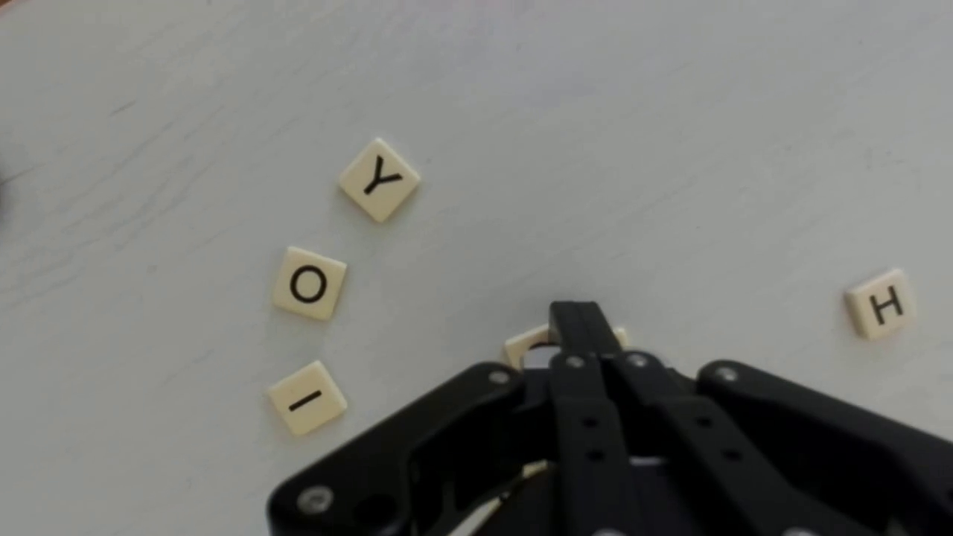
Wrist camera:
How about the tile seen at (x=378, y=181), does it exceed 5 cm across? Write 1 for yes and 0 for no. 0
